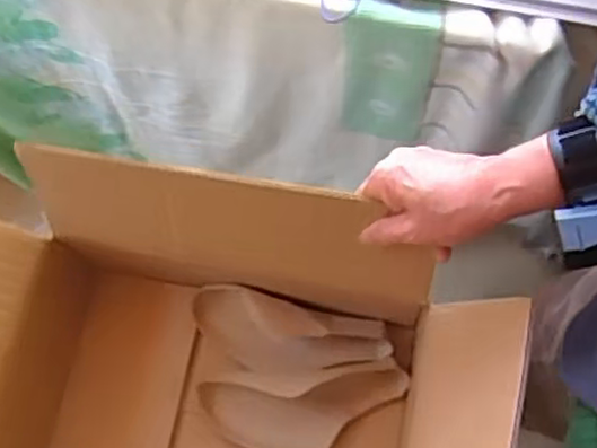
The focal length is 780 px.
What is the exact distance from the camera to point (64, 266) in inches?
29.31

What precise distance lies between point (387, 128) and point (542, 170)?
1.355 ft

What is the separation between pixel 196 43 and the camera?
0.807 m

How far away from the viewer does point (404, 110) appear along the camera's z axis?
2.780ft

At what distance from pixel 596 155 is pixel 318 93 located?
43.0 centimetres

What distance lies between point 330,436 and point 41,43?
1.809 feet

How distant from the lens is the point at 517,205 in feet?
1.659

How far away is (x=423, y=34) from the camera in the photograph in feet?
2.262

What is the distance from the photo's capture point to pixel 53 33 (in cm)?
87.6

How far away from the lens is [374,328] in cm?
77.1

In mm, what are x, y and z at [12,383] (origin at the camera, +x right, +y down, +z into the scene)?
(-258, 140, 706)

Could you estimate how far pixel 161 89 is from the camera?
93.2 centimetres

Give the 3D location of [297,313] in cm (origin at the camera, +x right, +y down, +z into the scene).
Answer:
(-0.3, 8.3, 75.8)

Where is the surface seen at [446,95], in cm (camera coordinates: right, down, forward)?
(15.1, -13.5, 79.6)

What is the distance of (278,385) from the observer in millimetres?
733
